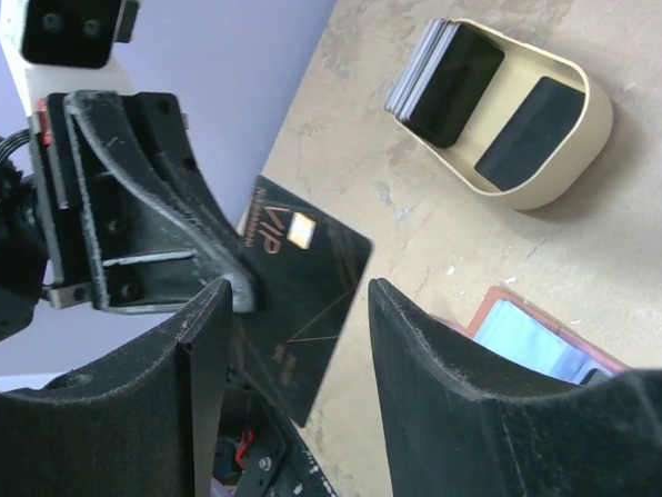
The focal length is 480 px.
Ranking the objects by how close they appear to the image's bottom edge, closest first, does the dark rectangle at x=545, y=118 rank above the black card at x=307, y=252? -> No.
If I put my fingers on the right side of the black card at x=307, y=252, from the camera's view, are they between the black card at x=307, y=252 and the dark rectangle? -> Yes.
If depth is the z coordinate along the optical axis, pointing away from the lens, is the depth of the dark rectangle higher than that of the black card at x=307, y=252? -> Yes.
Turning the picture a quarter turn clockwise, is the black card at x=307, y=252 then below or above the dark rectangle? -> Above.
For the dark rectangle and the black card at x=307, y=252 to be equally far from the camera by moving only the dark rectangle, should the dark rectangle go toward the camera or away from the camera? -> Toward the camera.
